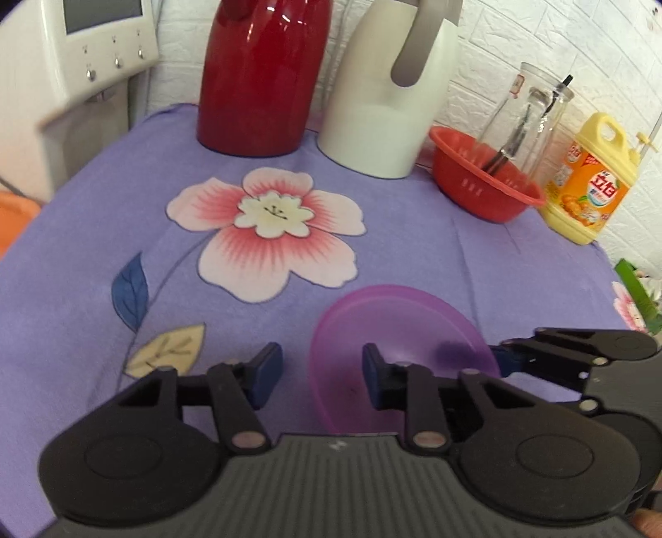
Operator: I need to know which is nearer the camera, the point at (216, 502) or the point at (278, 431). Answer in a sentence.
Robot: Between the point at (216, 502) and the point at (278, 431), the one more in the foreground is the point at (216, 502).
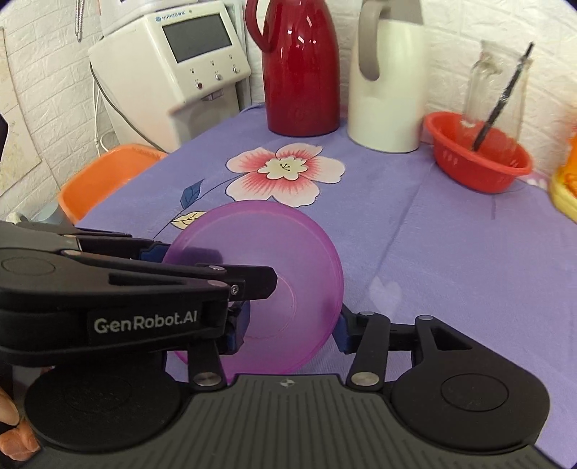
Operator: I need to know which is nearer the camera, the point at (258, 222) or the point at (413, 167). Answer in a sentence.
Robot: Between the point at (258, 222) and the point at (413, 167), the one more in the foreground is the point at (258, 222).
